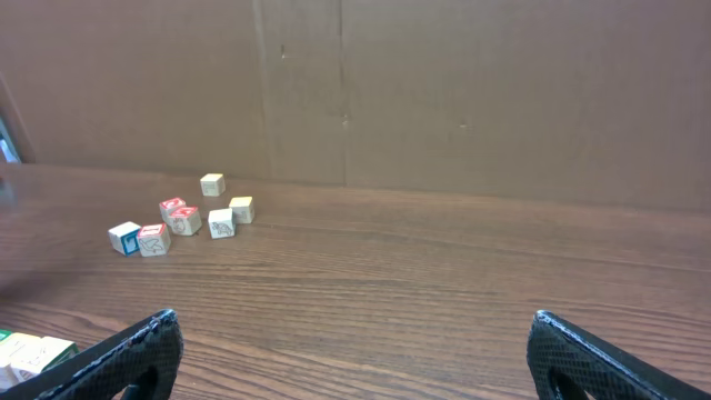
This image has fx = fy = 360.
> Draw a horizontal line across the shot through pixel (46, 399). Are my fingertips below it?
no
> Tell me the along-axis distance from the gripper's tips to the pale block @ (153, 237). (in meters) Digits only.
0.319
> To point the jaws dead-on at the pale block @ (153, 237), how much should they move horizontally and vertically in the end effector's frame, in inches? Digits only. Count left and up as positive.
+10.0, -6.4
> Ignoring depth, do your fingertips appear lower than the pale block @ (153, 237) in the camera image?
yes
